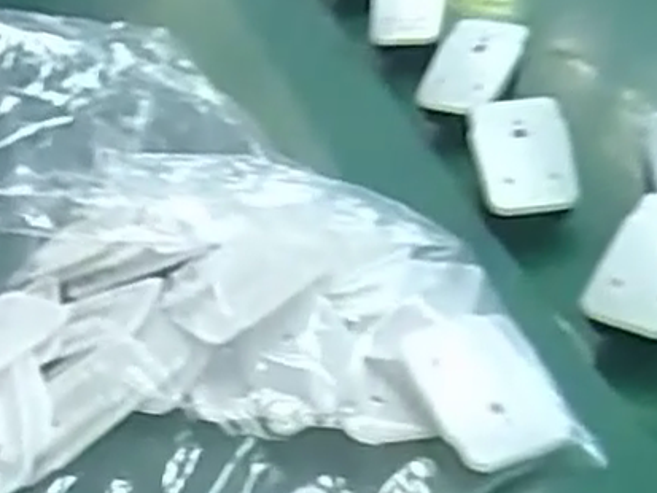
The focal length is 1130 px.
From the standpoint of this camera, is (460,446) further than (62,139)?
No

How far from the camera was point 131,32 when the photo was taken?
0.563m

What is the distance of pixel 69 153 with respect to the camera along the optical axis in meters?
0.473

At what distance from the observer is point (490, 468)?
40.1 centimetres

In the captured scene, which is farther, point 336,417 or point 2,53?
point 2,53

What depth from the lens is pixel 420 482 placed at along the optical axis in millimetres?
407

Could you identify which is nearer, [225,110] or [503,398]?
[503,398]

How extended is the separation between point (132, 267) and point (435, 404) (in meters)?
0.154

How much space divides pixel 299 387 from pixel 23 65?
199 millimetres

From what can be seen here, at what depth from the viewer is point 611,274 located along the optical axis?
0.466m

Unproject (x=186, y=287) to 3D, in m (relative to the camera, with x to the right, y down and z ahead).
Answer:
(-0.061, 0.018, 0.477)

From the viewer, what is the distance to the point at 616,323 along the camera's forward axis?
454mm

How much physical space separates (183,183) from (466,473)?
0.163 metres

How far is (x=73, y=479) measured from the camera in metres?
0.423

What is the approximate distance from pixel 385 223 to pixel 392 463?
0.113 meters

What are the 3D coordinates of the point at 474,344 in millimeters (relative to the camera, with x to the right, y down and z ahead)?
(55, 38, 434)

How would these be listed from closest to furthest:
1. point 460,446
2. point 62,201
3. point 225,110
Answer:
point 460,446 < point 62,201 < point 225,110

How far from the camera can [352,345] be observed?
1.423 ft

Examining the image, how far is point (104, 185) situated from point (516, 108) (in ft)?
0.680

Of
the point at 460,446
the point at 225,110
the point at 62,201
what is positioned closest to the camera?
the point at 460,446

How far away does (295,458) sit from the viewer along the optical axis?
421 mm

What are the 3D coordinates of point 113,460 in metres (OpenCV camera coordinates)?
(-0.084, 0.084, 0.430)

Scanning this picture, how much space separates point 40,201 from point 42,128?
0.101ft
